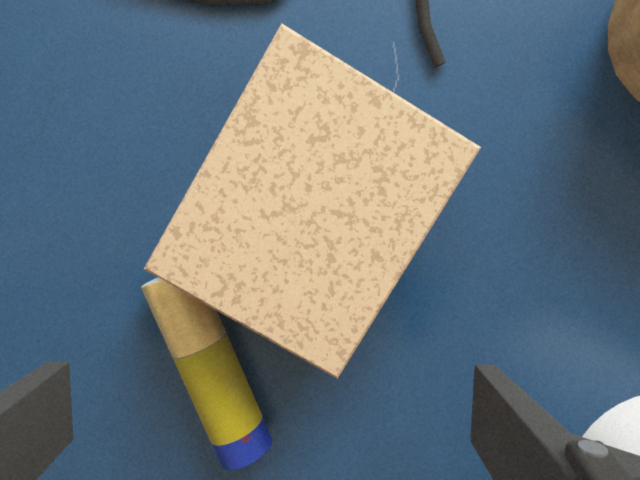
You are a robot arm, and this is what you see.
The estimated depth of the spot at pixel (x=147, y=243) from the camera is 0.164 meters.
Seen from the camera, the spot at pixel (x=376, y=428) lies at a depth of 0.173 meters.
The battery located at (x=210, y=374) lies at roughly 0.151 meters from the camera.
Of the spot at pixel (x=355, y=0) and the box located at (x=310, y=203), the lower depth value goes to the box located at (x=310, y=203).
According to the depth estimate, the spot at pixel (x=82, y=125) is 0.159 meters from the camera.
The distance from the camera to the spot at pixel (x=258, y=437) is 0.157 meters.
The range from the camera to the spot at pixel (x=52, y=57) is 0.157 meters.
